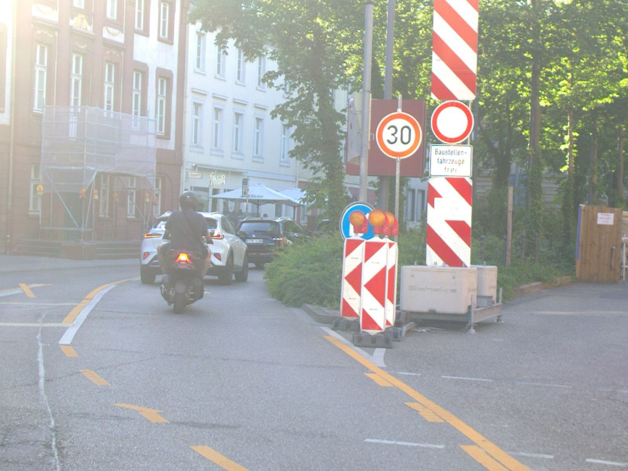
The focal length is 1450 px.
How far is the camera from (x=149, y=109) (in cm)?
5669

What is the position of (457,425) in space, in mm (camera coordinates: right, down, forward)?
(1006, 1325, 10188)

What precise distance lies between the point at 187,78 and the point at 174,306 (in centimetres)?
3953

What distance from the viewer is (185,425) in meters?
9.66

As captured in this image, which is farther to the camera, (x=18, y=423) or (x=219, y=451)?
(x=18, y=423)

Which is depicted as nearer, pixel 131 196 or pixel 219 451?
pixel 219 451

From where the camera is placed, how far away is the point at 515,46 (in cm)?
3584

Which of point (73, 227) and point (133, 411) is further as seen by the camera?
point (73, 227)

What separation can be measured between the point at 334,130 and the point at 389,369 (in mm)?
22585

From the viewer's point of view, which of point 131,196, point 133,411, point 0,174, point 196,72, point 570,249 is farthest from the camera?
point 196,72

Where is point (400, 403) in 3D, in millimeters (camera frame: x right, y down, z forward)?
(665, 1283, 11135)

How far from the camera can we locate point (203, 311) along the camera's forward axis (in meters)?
19.9

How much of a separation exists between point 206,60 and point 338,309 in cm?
4318

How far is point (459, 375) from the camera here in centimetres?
1326

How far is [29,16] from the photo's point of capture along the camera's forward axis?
46699 millimetres

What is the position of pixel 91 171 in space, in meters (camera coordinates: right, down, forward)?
(-7.32, -2.08, 47.59)

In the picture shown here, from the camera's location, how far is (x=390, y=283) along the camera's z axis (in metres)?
16.6

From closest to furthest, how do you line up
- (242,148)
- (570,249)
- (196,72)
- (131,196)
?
(570,249)
(131,196)
(196,72)
(242,148)

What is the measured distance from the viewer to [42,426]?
9.53 meters

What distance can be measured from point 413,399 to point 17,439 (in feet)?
11.7

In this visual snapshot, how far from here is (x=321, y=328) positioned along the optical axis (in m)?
18.0

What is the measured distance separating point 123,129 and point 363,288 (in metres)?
31.6

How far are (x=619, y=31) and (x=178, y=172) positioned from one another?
25415 millimetres
